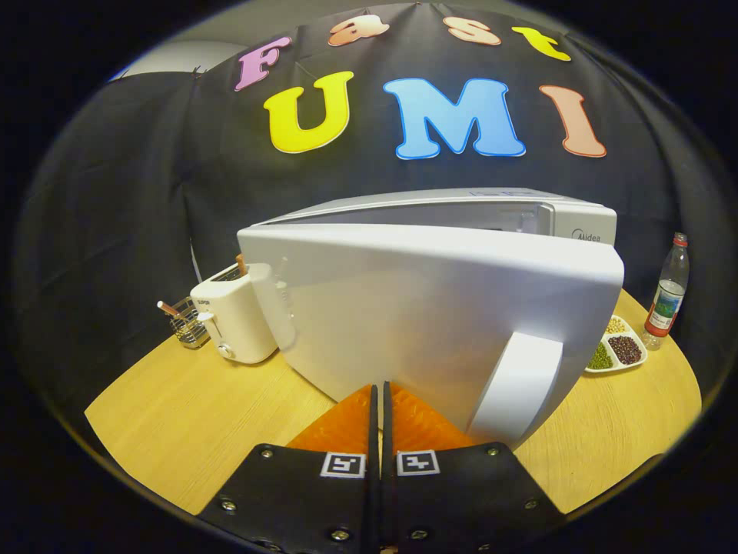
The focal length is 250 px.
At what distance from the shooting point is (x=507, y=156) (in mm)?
499

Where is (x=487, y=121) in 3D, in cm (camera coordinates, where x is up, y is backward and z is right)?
(46.1, -47.1, 29.4)

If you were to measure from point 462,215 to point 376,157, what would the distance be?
20.65 inches

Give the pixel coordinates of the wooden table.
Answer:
(189, 423)

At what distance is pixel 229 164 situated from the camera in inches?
26.47

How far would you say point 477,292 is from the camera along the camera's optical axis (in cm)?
9.1

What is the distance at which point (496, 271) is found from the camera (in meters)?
0.083

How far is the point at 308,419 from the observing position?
0.830 feet

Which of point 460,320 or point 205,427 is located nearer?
point 460,320

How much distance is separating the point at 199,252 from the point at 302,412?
0.848 m

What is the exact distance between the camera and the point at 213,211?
0.742 meters

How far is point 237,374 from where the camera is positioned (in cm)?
35.9

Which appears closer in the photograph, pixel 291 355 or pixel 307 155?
pixel 291 355

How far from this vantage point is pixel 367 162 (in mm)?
615

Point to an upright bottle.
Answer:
(668, 293)

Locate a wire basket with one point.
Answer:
(187, 322)

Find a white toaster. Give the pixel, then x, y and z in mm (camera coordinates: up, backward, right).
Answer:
(234, 315), at (-64, -341, -205)

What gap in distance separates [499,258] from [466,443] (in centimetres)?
8.4

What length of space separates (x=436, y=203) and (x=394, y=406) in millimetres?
166

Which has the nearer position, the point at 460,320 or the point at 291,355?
the point at 460,320

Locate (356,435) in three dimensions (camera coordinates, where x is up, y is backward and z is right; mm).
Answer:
(-75, -85, -6)

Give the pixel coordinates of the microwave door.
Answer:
(419, 308)
